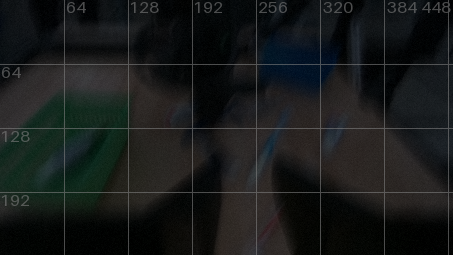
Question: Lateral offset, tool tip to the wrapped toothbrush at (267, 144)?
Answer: right 48 millimeters

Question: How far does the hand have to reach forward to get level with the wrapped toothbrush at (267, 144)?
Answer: 218 millimeters

